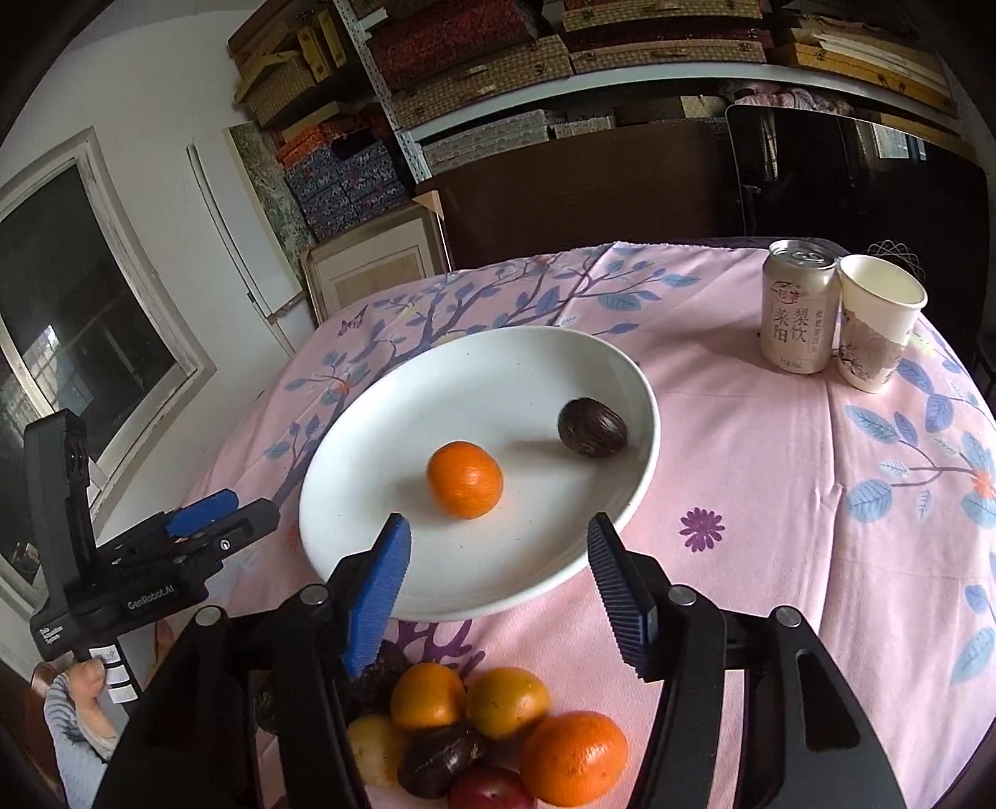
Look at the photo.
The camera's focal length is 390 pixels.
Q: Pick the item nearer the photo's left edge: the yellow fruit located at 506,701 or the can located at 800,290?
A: the yellow fruit
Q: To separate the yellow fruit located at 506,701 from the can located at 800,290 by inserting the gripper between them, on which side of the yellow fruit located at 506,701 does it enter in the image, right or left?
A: right
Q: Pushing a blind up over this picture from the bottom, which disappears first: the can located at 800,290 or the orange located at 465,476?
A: the orange
